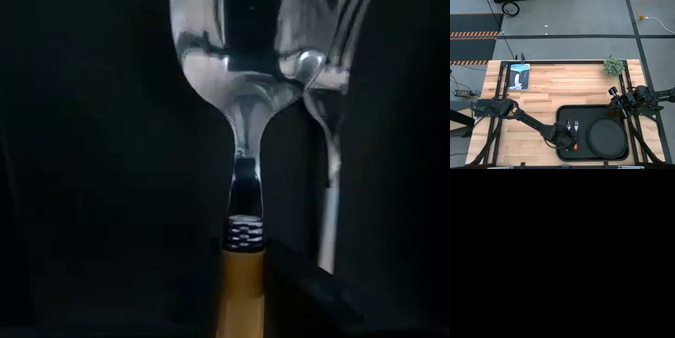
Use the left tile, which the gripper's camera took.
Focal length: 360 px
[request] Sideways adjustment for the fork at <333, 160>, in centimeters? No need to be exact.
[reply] right by 4 cm
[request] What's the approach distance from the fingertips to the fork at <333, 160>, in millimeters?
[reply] 39 mm
